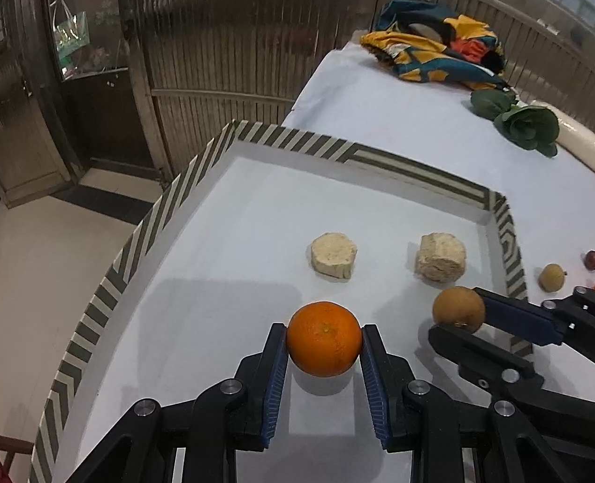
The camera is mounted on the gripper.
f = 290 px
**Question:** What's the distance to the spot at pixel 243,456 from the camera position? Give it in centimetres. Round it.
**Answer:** 11

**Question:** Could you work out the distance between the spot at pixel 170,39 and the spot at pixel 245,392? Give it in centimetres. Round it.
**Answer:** 95

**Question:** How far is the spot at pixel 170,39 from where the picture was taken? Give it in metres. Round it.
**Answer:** 0.65

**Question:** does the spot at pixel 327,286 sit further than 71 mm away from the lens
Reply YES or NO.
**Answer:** YES.

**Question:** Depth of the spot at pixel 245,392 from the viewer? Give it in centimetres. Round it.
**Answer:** 7

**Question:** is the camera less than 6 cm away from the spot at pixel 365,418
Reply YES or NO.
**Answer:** NO.

